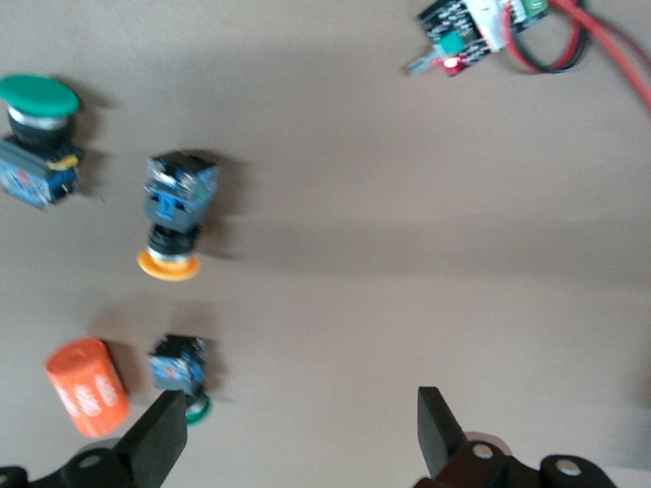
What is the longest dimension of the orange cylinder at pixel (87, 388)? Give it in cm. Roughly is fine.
9 cm
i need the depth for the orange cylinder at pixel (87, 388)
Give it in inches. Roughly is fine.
13 in
